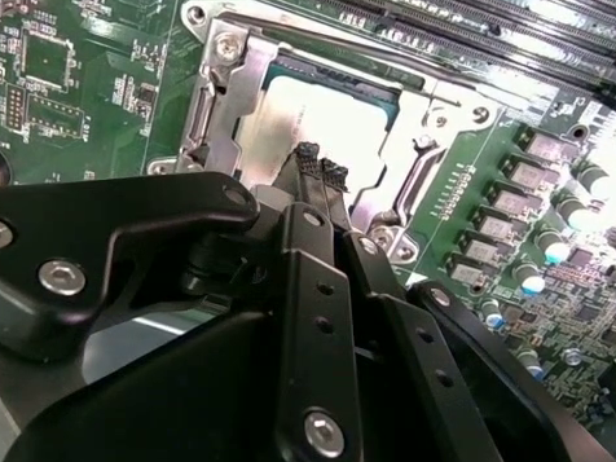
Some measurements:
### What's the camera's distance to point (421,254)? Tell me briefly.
It's roughly 8 in from the lens.

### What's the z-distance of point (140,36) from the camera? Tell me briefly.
It's about 6 in away.

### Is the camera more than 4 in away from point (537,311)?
yes

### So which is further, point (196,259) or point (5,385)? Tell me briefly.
Point (196,259), I'd say.

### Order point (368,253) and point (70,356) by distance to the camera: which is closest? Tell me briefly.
That would be point (70,356).

